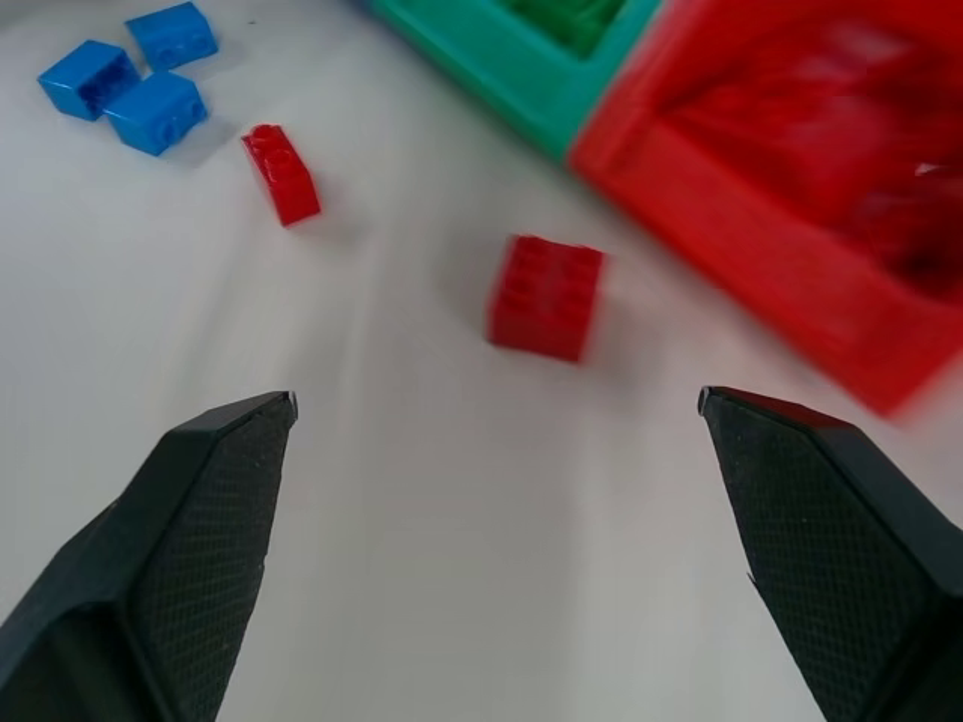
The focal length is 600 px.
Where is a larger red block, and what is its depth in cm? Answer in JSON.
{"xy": [545, 297], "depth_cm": 18.5}
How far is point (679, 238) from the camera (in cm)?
18.6
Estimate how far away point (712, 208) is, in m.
0.178
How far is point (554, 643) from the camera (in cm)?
14.9
